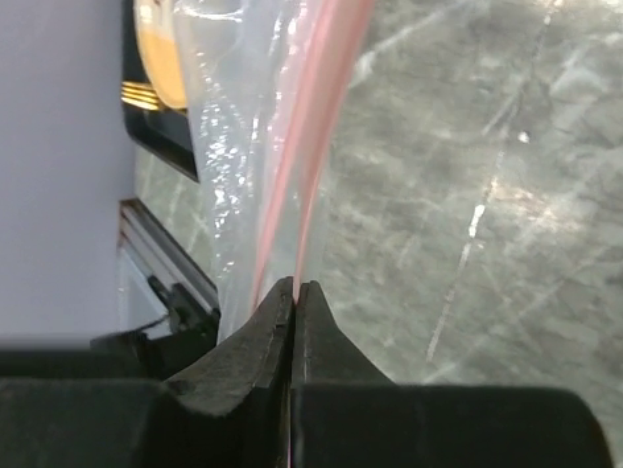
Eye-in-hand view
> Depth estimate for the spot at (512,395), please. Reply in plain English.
It's 33 mm away.
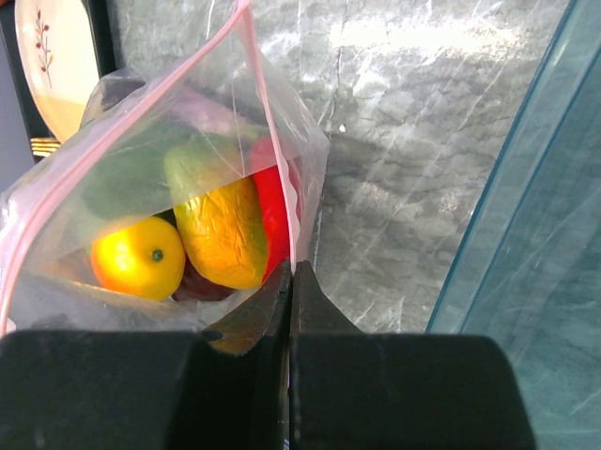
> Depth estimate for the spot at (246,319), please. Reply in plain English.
It's 87 mm away.
